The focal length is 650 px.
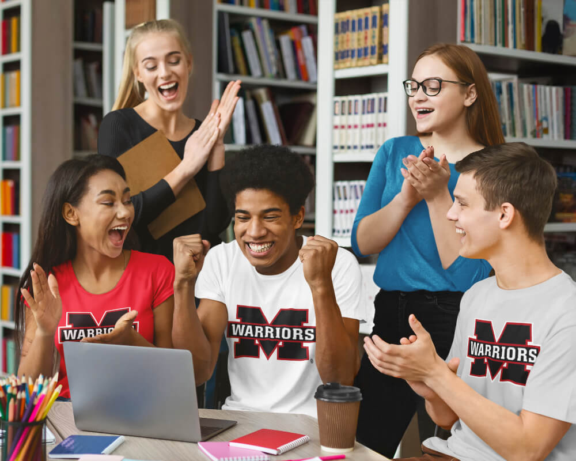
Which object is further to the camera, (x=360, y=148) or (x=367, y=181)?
(x=360, y=148)

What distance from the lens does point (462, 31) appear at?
2.63 m

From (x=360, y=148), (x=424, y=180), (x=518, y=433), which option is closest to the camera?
(x=518, y=433)

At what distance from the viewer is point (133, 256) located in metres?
1.96

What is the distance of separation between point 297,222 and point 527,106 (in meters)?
1.57

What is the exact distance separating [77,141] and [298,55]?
176 centimetres

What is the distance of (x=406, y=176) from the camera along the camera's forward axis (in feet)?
5.95

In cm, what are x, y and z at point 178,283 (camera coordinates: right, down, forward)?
(-29, 14, 171)

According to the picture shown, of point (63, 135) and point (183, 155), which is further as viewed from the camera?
point (63, 135)

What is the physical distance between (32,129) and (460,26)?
8.91ft

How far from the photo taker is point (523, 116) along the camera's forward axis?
293 cm

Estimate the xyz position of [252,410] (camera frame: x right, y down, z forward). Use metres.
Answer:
(-0.09, 0.47, 1.73)

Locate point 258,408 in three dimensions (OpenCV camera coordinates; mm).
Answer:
(-77, 474, 1738)

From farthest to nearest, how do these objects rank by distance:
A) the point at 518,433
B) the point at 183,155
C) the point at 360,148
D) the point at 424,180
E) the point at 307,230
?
1. the point at 307,230
2. the point at 360,148
3. the point at 183,155
4. the point at 424,180
5. the point at 518,433

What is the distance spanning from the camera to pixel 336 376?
1.67 meters

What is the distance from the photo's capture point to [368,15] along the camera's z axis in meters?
2.63

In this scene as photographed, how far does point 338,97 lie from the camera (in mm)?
2764

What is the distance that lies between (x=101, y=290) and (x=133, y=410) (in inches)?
24.6

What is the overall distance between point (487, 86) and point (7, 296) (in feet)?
11.7

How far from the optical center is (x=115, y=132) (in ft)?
7.23

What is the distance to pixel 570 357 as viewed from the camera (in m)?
1.30

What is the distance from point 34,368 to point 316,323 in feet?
2.39

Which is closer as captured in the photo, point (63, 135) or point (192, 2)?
point (192, 2)
